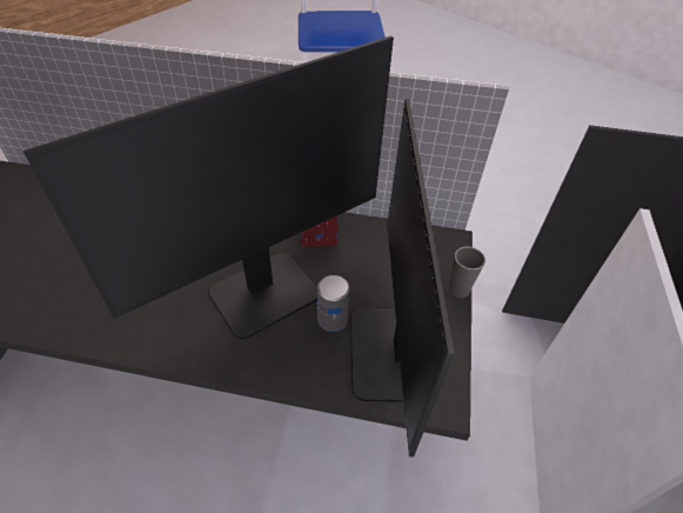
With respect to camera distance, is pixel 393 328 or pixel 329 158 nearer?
pixel 329 158

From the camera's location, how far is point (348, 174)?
3.429 ft

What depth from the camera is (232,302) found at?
1121mm

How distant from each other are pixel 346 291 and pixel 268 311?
0.668 feet

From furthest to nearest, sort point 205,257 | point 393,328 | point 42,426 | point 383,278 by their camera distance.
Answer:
1. point 42,426
2. point 383,278
3. point 393,328
4. point 205,257

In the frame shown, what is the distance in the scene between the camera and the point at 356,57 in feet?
2.80

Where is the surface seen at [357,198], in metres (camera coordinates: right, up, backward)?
(0.037, 0.130, -1.118)

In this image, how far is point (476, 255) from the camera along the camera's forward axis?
1119 mm

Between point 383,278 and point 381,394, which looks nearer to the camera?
point 381,394

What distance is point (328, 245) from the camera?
1.26 metres

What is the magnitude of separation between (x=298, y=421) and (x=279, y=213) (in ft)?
3.00

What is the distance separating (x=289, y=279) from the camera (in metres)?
1.17

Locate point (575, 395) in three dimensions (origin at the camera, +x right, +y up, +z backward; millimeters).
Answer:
(634, -378, -1377)

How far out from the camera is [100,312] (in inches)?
43.45

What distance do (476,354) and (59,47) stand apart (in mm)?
1639

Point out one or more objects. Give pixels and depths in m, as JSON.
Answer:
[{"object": "cup", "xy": [463, 274], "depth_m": 1.093}, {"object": "can", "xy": [333, 302], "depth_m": 1.006}, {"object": "monitor", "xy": [222, 185], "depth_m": 0.862}]

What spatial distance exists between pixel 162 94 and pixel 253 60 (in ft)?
0.99

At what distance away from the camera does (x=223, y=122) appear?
781 millimetres
